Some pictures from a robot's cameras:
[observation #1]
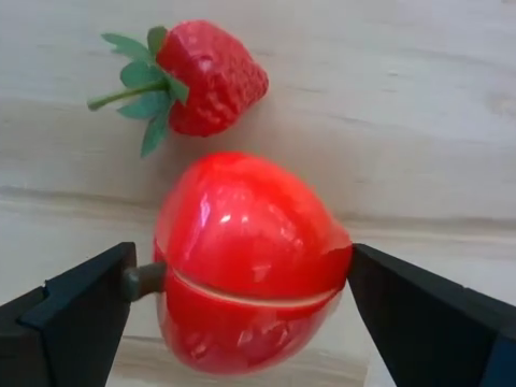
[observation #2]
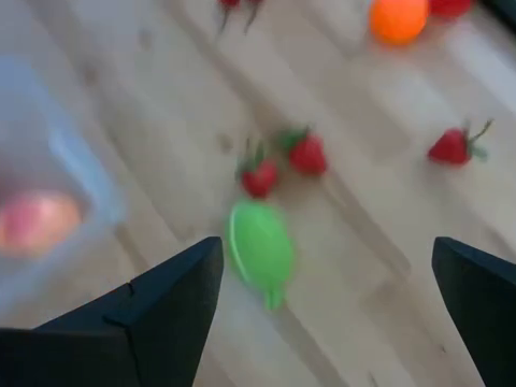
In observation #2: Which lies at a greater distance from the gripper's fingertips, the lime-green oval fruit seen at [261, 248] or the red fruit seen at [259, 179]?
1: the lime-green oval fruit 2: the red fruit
2

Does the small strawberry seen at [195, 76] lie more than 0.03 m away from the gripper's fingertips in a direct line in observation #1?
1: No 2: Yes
2

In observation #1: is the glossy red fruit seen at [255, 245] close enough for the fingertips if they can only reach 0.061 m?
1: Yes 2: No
1

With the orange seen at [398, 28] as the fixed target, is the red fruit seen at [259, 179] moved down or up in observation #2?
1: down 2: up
2

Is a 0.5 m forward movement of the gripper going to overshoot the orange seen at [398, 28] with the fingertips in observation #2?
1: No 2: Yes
2

